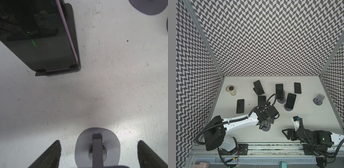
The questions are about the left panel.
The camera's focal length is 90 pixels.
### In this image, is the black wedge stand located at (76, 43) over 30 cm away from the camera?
nope

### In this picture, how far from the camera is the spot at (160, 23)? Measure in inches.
6.8 in

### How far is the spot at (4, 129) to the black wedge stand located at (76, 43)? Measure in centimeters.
20.0 cm

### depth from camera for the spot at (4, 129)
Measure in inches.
7.6 in

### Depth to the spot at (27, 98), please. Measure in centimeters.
19.3 cm

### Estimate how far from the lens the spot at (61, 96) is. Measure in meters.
0.184 m

